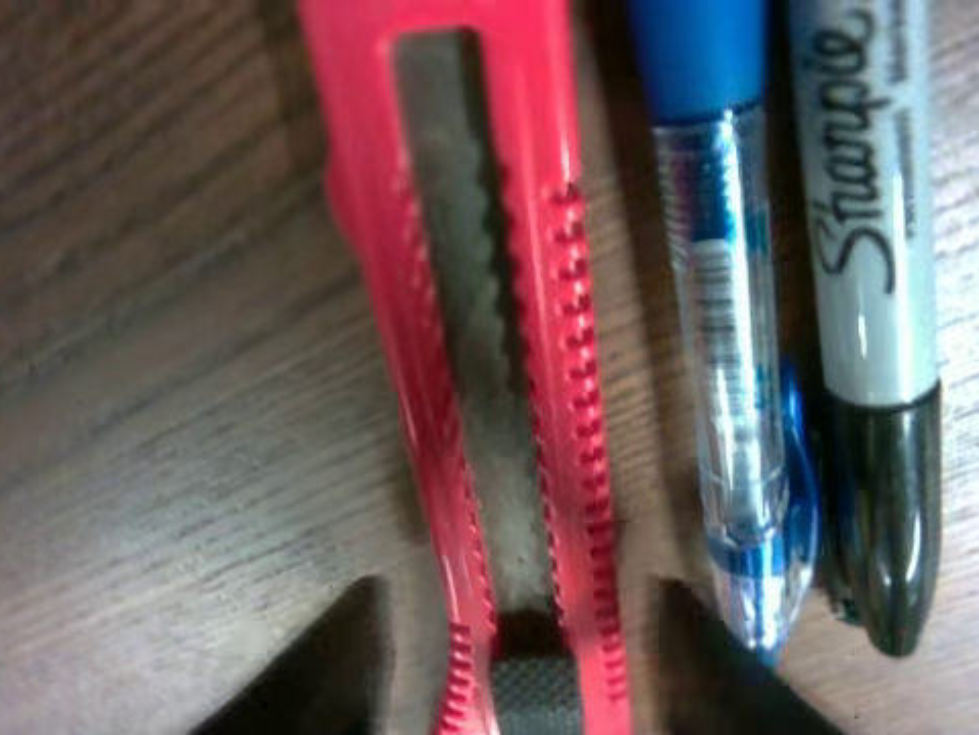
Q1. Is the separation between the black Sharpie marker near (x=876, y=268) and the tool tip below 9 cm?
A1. yes

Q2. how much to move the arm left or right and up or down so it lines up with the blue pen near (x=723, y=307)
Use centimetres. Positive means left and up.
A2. [-2.3, 4.6]

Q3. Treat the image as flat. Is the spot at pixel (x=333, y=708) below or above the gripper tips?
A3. below

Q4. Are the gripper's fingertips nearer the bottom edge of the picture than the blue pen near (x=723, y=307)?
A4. yes

